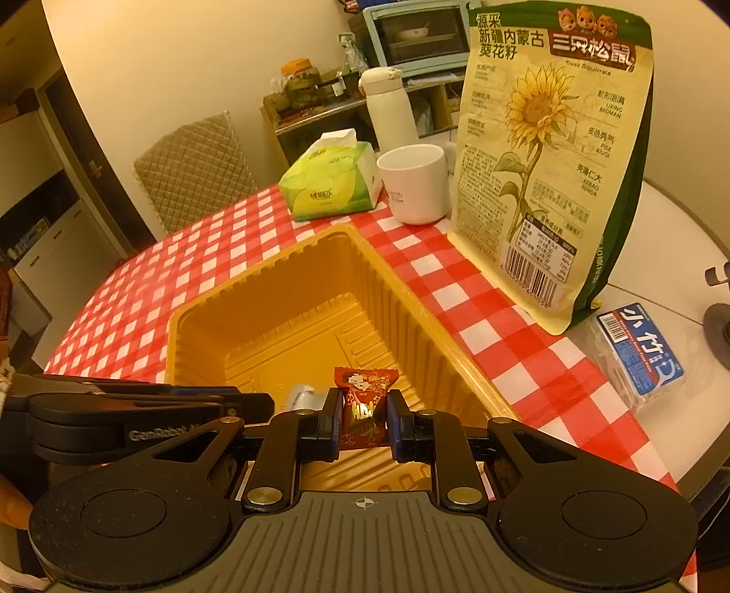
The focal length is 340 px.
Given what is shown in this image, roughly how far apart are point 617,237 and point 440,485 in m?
0.238

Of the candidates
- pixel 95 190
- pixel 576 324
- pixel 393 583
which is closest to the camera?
pixel 393 583

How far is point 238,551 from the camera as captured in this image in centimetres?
4.1

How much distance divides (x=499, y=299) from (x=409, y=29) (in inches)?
45.60

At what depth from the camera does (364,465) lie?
8.97 inches

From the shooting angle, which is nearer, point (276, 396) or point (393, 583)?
point (393, 583)

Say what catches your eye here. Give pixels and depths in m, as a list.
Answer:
- red candy [365,402]: 0.136 m
- worktop [456,292]: 0.323 m

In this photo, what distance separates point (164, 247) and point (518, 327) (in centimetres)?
71.7

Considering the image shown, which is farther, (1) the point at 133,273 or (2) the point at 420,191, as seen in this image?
(1) the point at 133,273

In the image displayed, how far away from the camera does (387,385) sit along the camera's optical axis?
14.0 cm

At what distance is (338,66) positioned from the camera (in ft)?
3.685

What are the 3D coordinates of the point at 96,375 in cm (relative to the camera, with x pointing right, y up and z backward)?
(-42.7, -9.5, -41.3)

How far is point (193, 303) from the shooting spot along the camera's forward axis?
0.325m

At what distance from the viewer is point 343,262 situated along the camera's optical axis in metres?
0.347

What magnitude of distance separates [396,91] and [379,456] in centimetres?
49.8

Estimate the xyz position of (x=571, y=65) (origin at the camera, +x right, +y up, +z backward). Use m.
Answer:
(0.147, 0.178, -0.159)

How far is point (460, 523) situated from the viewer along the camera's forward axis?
4.9cm

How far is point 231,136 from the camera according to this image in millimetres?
1069
